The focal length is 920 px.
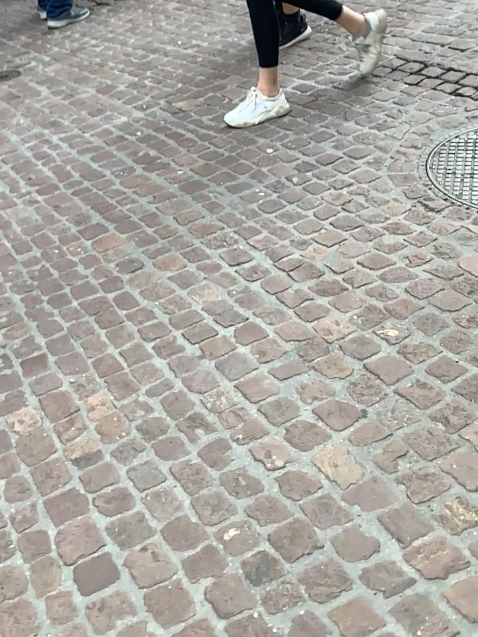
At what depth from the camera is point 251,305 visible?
8.52 feet

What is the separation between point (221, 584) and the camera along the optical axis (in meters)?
1.81

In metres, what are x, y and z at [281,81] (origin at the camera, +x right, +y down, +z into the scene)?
(0.19, -1.04, 3.95)

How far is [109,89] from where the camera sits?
4163 millimetres

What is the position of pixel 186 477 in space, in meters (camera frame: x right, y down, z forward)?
(-0.12, 0.35, 2.06)

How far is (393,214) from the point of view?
2.96 meters

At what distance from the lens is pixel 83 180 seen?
11.1ft

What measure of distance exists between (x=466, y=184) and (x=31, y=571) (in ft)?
6.35

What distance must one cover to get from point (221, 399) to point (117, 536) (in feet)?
1.53

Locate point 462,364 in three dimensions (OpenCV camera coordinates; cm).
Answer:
(54, 11, 229)

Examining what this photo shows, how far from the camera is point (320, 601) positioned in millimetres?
1762

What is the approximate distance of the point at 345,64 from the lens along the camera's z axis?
159 inches

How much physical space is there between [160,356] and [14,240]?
90 cm

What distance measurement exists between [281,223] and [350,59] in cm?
145

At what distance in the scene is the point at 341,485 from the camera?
200cm

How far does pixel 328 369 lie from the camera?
233cm
